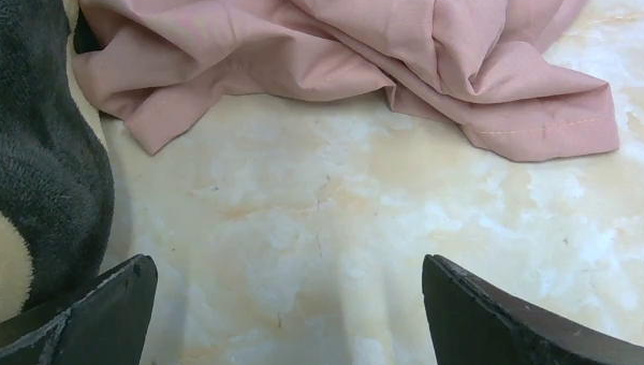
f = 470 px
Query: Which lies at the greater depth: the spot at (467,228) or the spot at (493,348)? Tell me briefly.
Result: The farther one is the spot at (467,228).
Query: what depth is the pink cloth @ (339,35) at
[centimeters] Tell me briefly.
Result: About 22.7cm.
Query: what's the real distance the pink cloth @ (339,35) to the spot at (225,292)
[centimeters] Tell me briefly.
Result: 13.2cm or so.
